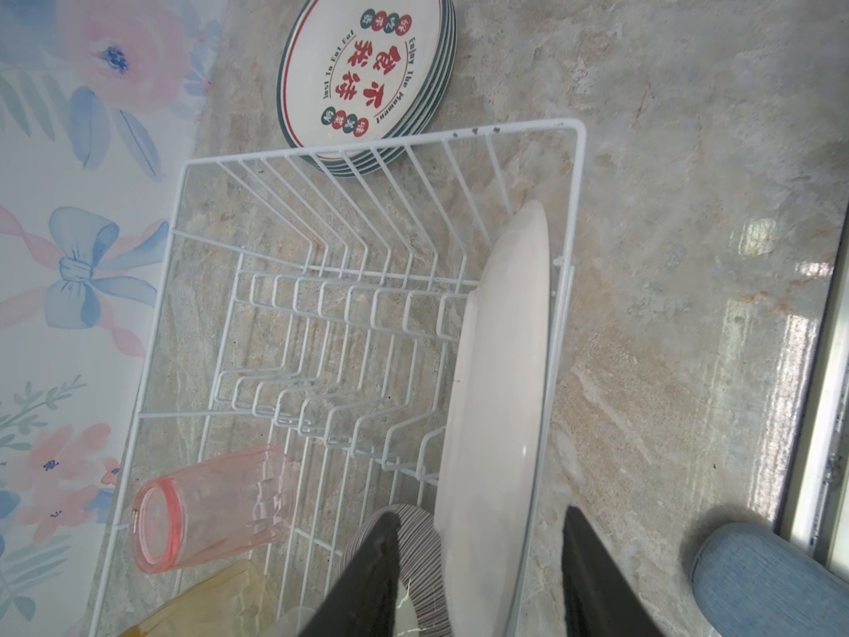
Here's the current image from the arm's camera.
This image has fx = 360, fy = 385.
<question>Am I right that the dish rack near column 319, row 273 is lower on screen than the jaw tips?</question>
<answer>no</answer>
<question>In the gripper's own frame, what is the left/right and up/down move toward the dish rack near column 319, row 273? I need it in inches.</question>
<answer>6.2 to the left; 1.3 down</answer>
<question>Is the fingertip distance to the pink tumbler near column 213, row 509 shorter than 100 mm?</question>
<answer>no</answer>
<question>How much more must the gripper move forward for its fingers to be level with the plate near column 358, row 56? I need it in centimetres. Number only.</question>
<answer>37.1</answer>
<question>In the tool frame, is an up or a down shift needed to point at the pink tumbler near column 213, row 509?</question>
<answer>down</answer>
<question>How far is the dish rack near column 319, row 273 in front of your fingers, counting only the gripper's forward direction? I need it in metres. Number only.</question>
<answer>0.299</answer>
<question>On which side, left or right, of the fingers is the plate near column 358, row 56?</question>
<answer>left</answer>
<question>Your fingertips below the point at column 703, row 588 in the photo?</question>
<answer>no</answer>
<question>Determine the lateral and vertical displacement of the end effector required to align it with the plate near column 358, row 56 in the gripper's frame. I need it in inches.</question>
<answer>4.3 to the left; 6.0 up</answer>
